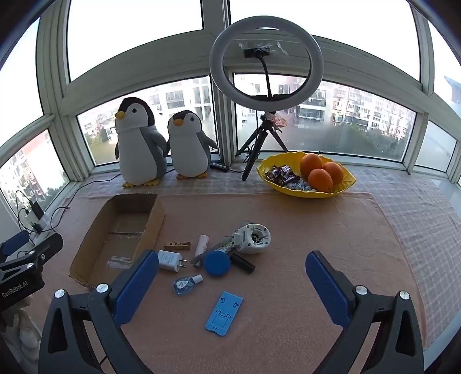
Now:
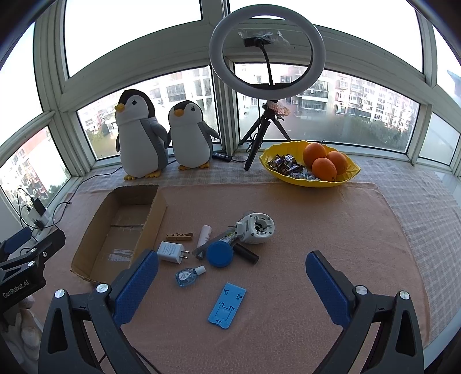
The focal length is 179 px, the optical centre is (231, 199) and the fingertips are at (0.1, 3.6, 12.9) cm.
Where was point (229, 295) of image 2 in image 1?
[226, 304]
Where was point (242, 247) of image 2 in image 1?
[239, 257]
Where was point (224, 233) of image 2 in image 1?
[221, 242]
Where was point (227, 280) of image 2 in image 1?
[224, 289]
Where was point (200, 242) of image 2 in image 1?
[197, 251]
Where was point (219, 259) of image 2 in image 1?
[216, 268]
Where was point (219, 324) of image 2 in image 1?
[216, 331]
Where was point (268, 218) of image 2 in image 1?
[265, 228]
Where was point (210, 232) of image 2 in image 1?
[208, 241]
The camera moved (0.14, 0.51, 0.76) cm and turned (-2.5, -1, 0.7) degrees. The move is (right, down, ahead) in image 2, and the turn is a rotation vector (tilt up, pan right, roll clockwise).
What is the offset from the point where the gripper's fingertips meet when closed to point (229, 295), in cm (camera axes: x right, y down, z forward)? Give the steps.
In image 1: (226, 304)
Lens distortion: too large to triangulate
Depth by eye ≈ 26.6 cm
Right of the camera ≈ -0.3 cm
Down from the camera ≈ 16.0 cm
From the fingertips = (right, down, depth) - fingertips = (-0.3, 16.0, 26.6) - (0.1, 3.6, 12.9) = (-0.4, 12.4, 13.7) cm
Between the fingers? no
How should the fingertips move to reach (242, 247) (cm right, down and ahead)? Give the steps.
In image 1: (239, 257)
Lens distortion: small
Corrected for the turn = (239, 257) rotated by (2.5, 1, -0.7) degrees = (243, 248)
Disparity in x = 243 - 242 = 1 px, too small to triangulate
Depth by eye ≈ 32.5 cm
Right of the camera ≈ 2.0 cm
Down from the camera ≈ 9.0 cm
From the fingertips = (right, down, depth) - fingertips = (2.0, 9.0, 32.5) - (0.1, 3.6, 12.9) = (1.9, 5.4, 19.6) cm
Between the fingers? no
